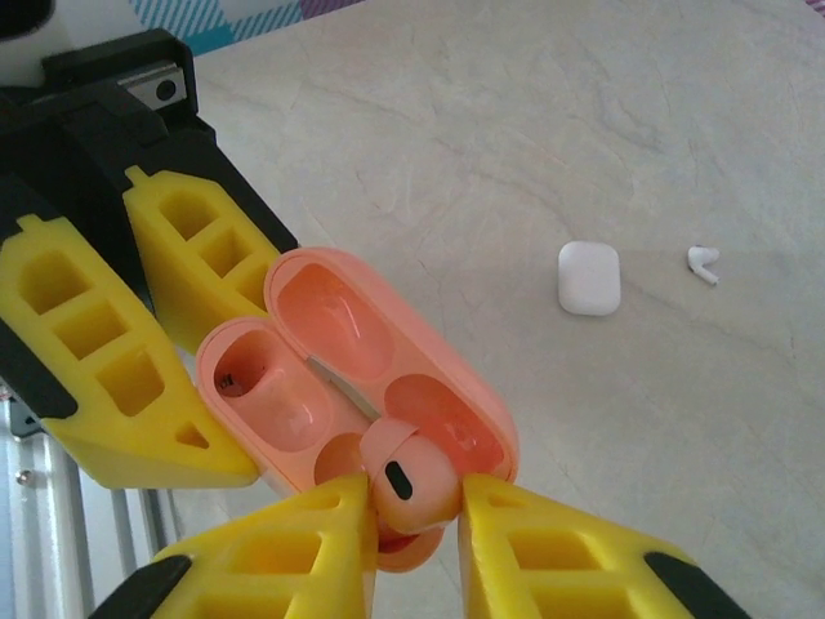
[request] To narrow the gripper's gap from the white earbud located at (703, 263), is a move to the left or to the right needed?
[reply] right
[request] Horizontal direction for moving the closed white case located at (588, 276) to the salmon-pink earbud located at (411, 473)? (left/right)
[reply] left
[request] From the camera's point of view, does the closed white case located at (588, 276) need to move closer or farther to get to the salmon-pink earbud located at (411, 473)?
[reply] closer
